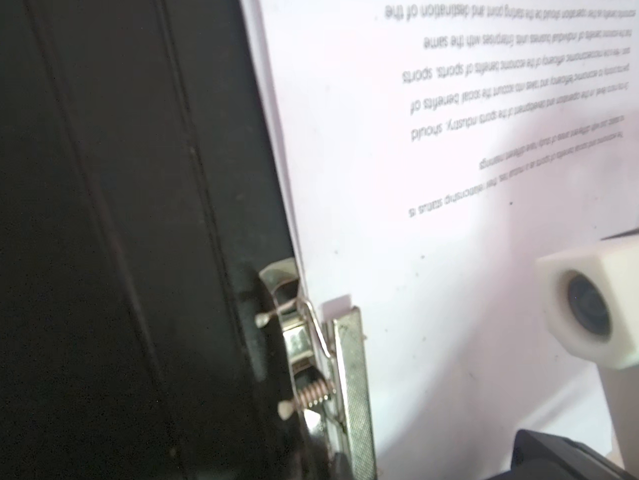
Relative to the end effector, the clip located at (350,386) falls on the right.
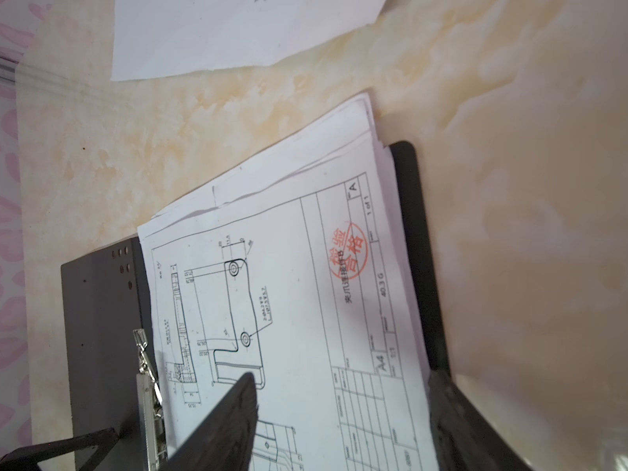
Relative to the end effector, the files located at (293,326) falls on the left.
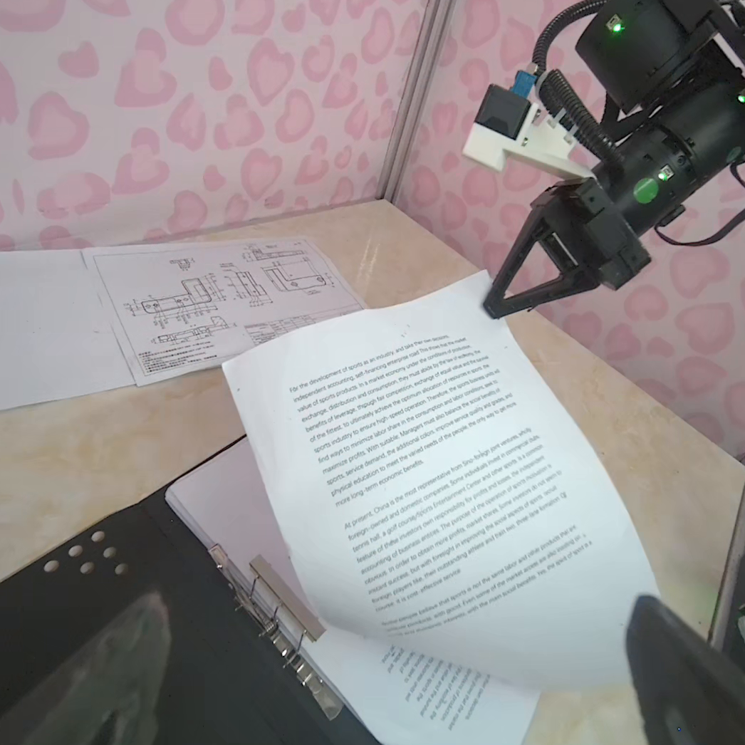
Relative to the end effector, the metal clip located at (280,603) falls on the left.
